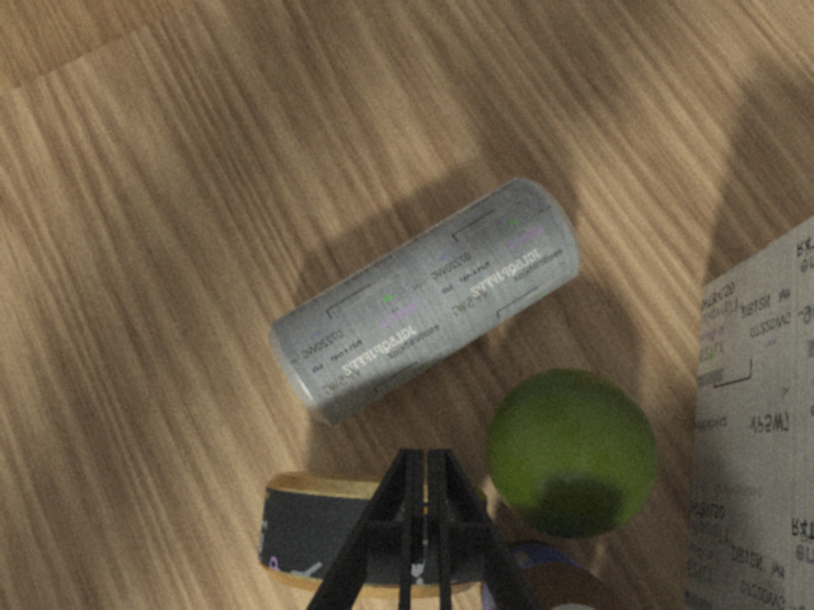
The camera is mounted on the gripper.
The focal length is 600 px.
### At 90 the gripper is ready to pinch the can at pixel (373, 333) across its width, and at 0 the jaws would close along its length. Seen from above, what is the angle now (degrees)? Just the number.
32

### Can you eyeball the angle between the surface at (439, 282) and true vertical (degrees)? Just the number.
83

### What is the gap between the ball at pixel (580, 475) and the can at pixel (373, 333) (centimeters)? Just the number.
2.6

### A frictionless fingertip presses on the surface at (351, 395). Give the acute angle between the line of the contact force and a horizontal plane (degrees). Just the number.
33

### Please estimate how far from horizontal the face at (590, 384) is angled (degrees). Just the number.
50

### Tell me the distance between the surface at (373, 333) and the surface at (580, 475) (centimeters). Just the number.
9.3

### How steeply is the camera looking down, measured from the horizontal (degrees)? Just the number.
75

